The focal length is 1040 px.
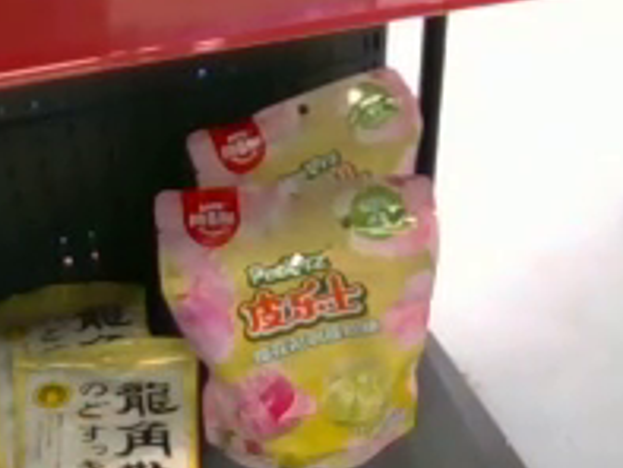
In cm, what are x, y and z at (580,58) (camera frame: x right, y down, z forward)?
(57.0, -36.4, 229.1)

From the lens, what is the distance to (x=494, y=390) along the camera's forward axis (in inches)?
62.82

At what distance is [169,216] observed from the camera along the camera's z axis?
0.649m

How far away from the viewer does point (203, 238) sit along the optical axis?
0.646 m

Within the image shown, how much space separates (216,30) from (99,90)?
413mm

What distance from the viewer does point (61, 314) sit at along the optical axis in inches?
32.09

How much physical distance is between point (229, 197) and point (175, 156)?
0.643 feet

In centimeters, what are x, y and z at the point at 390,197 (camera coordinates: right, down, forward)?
(4.9, -2.1, 65.6)

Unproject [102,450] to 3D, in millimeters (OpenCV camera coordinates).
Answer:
(-143, 150, 705)

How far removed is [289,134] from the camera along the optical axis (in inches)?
27.86

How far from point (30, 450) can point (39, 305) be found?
0.157 metres

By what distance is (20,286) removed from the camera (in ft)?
2.781

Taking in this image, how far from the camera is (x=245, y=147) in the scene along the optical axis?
695 millimetres

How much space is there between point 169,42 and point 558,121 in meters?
1.824

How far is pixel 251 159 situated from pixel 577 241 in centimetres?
128.1

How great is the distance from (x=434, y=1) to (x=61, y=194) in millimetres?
472

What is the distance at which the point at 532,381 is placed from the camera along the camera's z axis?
161.9 centimetres

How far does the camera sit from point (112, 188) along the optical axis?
0.831m
